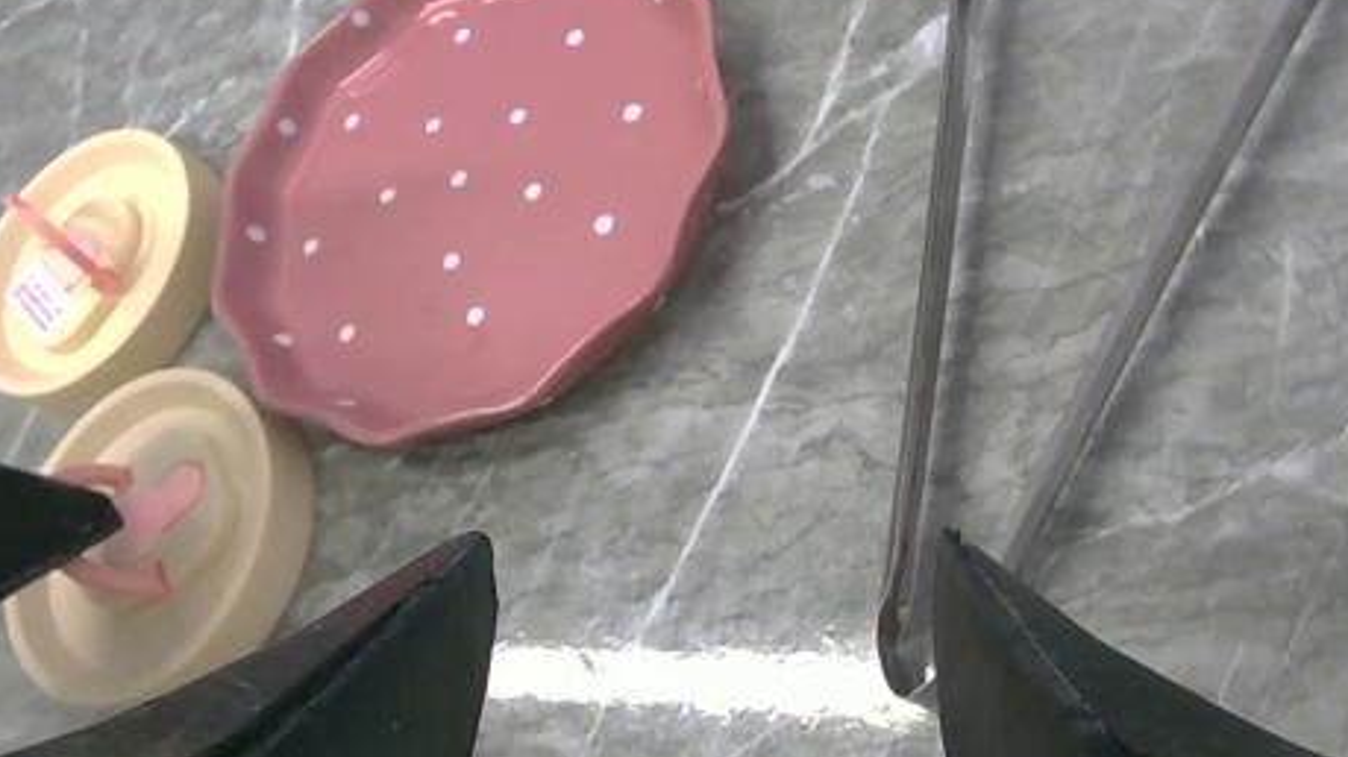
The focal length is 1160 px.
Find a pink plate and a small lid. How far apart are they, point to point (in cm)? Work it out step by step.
Pink plate: pixel (474, 177), depth ≈ 38.9 cm
Small lid: pixel (89, 289), depth ≈ 43.4 cm
Difference across the image ≈ 16.0 cm
Depth difference = 43.4 − 38.9 = 4.5 cm
Straight-line distance = √(difference across the image² + depth difference²) = √(16.0² + 4.5²) = 16.6 cm
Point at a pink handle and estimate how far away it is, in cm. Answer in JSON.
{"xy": [24, 209], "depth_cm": 43.9}
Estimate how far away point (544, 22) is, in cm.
40.2
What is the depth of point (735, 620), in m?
0.31
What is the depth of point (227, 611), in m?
0.36
